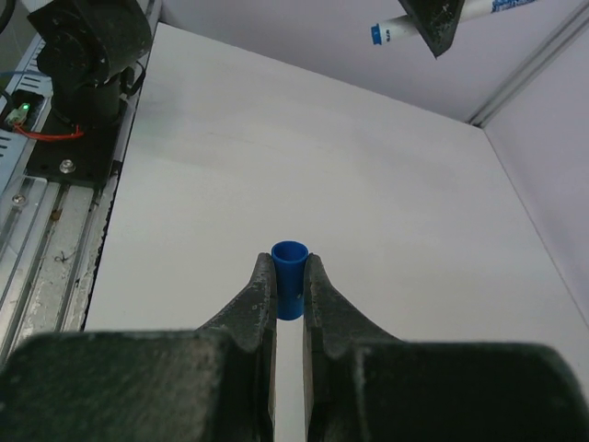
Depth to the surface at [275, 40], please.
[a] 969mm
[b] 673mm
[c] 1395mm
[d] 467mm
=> b
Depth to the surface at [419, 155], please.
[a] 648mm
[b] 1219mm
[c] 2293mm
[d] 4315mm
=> a
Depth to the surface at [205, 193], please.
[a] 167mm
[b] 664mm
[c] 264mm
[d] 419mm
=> d
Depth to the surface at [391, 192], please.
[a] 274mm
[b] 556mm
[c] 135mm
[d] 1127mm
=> b
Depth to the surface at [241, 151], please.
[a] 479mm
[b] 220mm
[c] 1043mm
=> a
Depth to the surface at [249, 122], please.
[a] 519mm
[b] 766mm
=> a
